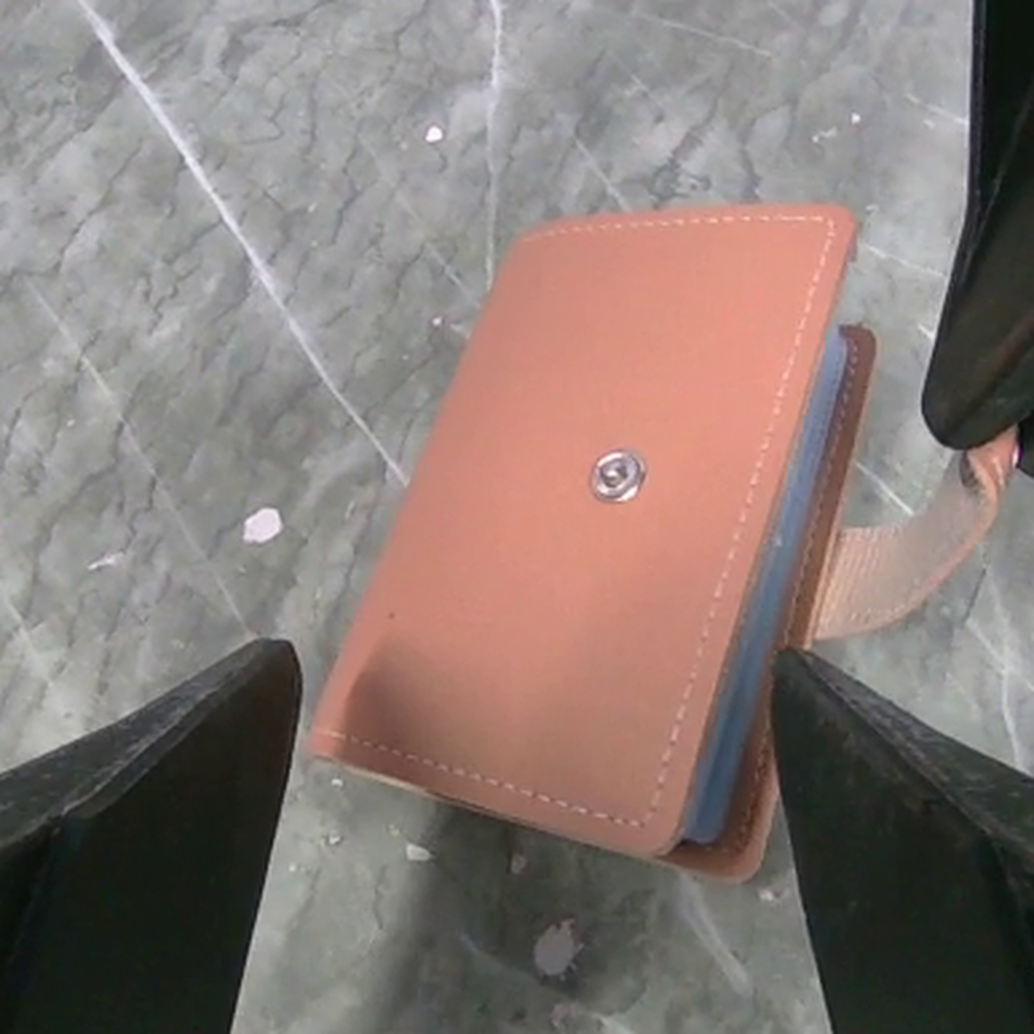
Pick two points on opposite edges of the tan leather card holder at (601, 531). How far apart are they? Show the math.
Actual size ≈ 8.3 cm
Edge pixels: (434, 422), (892, 610)
Apparent size = √((892 - 434)² + (610 - 422)²) = 495 px
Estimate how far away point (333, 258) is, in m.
0.222
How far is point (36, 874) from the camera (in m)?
0.081
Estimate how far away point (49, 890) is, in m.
0.082
